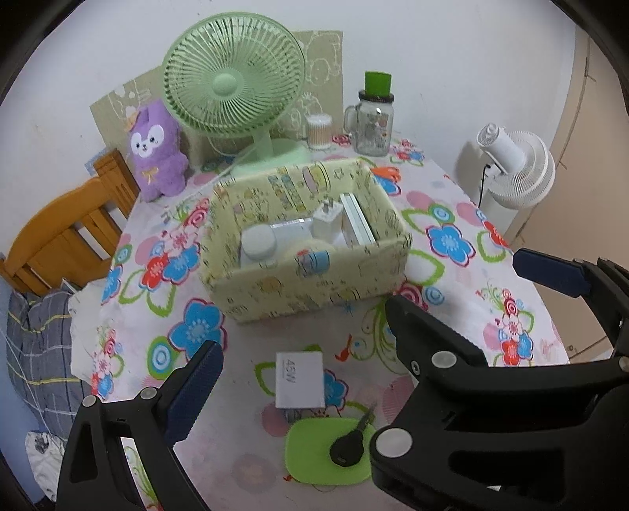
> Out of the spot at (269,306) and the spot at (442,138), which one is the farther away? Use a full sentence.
Comparing how far the spot at (269,306) and the spot at (442,138) are from the camera, the farther is the spot at (442,138).
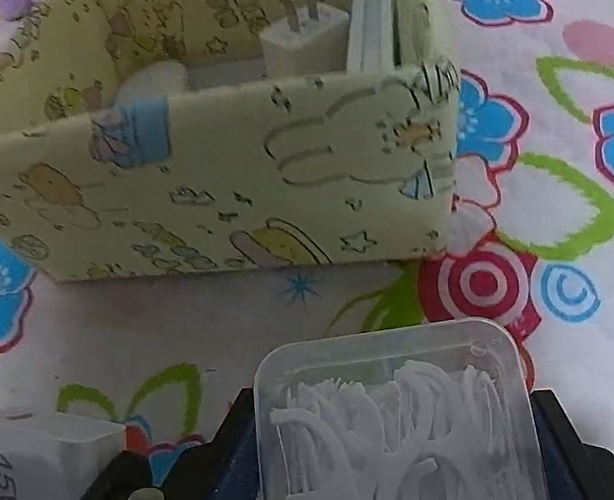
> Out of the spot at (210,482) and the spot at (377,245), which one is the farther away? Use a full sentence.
Comparing how far the spot at (210,482) and the spot at (377,245) are from the camera, the farther is the spot at (377,245).
